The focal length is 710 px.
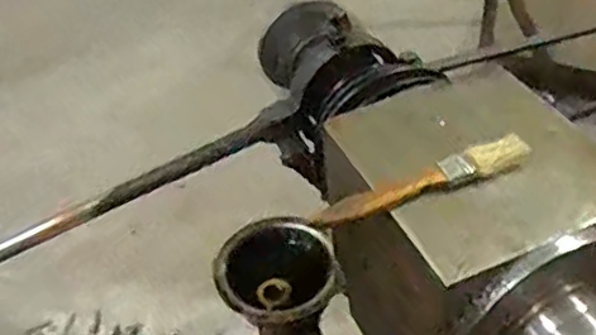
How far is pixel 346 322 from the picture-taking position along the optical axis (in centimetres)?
74.8

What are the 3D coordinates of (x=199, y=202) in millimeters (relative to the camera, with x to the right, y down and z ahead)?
(-245, 86, 1766)

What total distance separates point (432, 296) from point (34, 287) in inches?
56.40

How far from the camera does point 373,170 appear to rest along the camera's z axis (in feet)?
1.68

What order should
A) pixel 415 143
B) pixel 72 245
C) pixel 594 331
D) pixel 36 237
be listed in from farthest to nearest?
pixel 72 245, pixel 36 237, pixel 415 143, pixel 594 331

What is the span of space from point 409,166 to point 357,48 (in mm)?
170

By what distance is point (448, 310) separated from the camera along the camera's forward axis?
0.43 meters

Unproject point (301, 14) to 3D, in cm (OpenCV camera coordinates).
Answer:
(0.4, -16.1, 73.5)

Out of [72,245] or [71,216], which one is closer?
[71,216]

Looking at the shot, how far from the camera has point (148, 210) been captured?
1719 mm

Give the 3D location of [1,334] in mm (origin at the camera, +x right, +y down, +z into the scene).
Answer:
(-679, 380, 1655)

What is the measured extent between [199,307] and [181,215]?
8.96 inches

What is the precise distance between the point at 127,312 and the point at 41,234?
3.853 ft

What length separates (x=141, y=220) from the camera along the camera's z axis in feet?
5.70

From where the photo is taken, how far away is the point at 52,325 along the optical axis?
1.69m

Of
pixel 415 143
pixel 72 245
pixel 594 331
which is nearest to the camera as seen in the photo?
pixel 594 331

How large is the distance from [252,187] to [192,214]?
0.530 ft

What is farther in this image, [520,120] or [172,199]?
[172,199]

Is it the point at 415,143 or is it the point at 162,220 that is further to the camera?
the point at 162,220

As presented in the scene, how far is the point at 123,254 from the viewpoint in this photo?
1.75m

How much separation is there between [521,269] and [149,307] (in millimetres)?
1443

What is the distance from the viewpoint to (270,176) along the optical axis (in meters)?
1.80

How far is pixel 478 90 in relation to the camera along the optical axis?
1.799 feet
